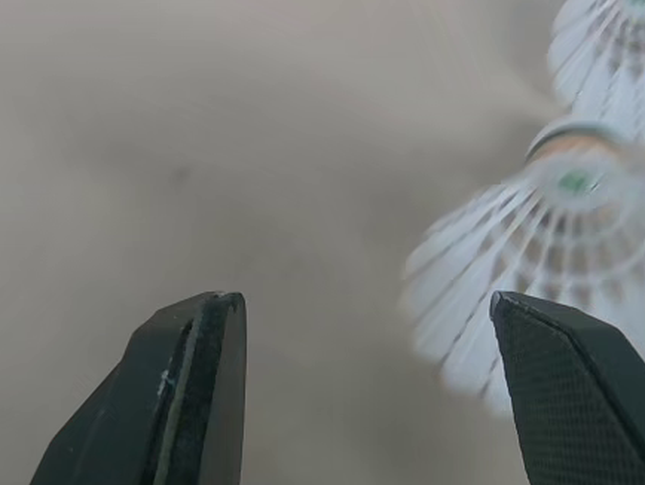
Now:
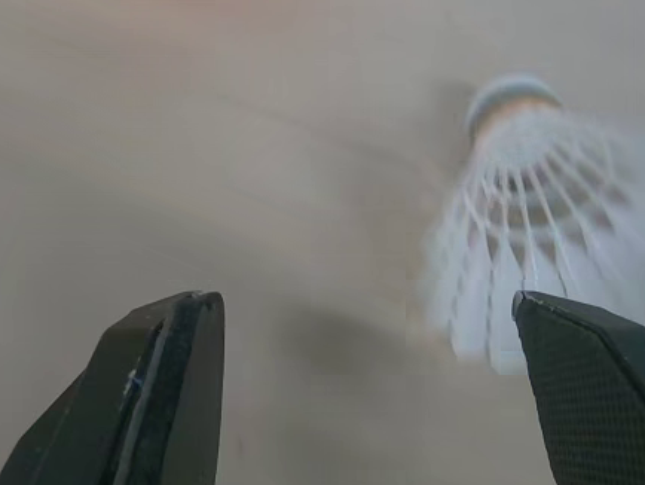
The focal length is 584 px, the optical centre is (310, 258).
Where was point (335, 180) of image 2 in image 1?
[498, 6]
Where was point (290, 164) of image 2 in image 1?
out of view
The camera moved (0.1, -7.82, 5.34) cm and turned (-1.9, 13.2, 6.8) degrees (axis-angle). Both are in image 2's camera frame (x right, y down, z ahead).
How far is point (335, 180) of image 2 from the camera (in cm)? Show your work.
Match in image 1: (498, 6)
Lens distortion: small
With the camera's turn undone = (498, 6) rotated by (1.9, -13.2, -6.8) degrees = (328, -19)
Parallax in y = -19 - 180 = -199 px
Pixels from centre = -19 - 258 = -277 px
Depth = (focal length × move down - pixels from centre × move ahead) / parallax = (584 × (-7.82) - (-277) × 5.34) / (-199) = (-4566.88 - (-1479.18)) / (-199) = -3087.7 / (-199) = 15.5 cm
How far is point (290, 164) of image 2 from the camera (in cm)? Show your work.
Match in image 1: out of view, so can't triangulate
Estimated depth ≈ 15.3 cm
